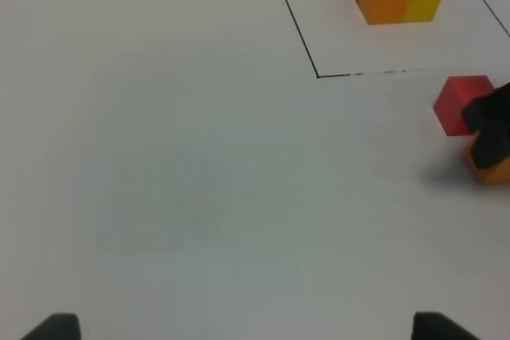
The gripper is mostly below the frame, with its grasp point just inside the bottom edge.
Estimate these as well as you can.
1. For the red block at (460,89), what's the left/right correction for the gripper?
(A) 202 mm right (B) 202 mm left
(A)
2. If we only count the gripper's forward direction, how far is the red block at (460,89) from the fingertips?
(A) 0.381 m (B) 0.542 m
(A)
